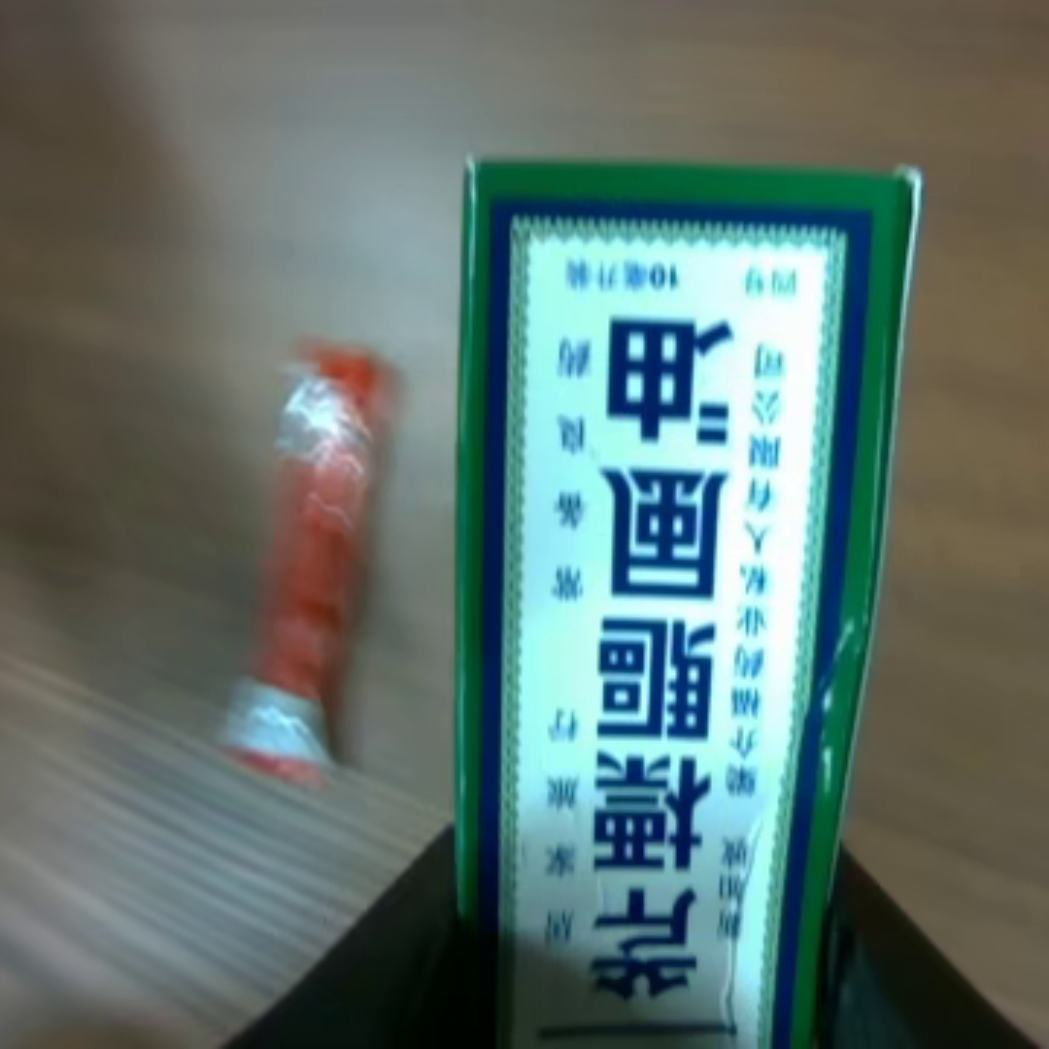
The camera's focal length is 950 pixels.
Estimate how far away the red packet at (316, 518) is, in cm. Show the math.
Real size: about 15.8 cm
Edge pixels: (274, 772), (346, 347)
Apparent size = sqrt((346 - 274)^2 + (772 - 347)^2) = 431 px
Depth = focal length * real size / apparent size = 950 * 15.8 / 431 = 34.8 cm
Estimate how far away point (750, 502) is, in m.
0.071
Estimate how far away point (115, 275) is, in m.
0.390
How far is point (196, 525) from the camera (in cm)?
37.1
